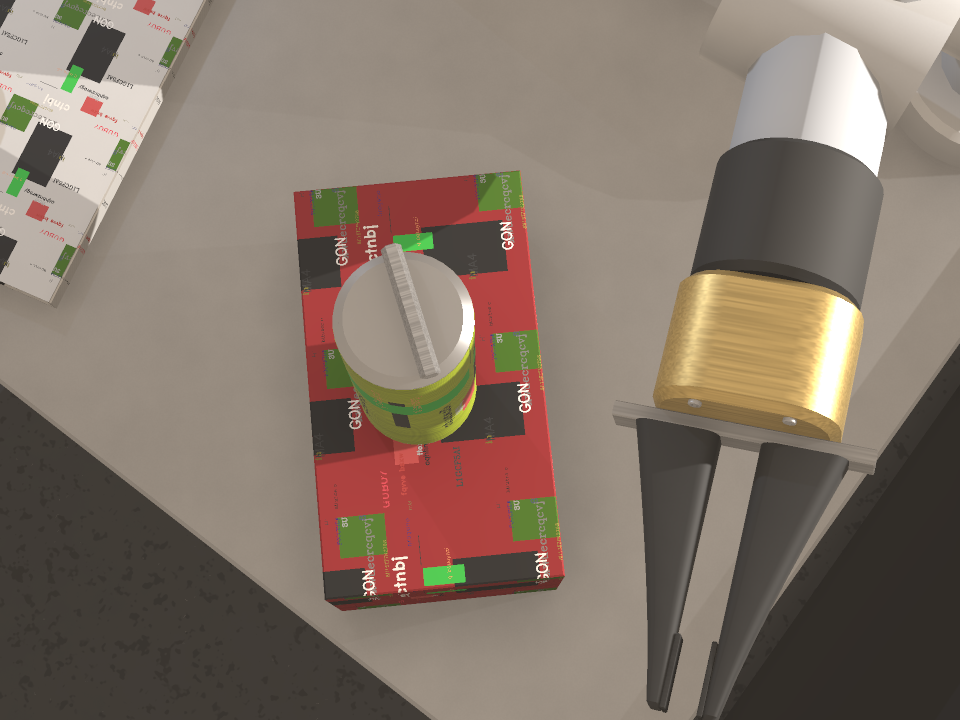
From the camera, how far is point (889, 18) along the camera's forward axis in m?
0.588

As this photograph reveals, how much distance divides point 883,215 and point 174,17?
1.276ft

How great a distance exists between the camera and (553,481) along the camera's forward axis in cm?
70.0

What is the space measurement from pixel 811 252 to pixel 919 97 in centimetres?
27.2

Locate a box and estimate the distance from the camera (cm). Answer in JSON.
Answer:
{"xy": [463, 481], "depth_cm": 70.0}

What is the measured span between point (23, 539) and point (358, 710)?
0.371m

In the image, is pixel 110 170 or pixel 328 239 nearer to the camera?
pixel 328 239

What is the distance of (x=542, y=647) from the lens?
770 millimetres

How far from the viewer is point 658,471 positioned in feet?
1.859

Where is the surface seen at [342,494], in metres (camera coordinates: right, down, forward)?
(-0.062, 0.060, 0.699)

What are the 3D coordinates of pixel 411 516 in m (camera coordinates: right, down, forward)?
(-0.031, 0.070, 0.697)

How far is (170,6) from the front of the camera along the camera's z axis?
83.1cm

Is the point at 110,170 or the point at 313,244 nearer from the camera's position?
the point at 313,244

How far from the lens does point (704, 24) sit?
841mm

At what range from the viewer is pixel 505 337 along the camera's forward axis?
0.714 metres

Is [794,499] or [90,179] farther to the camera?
[90,179]

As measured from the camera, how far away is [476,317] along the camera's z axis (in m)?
0.716

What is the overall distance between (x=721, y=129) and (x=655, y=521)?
1.078 feet
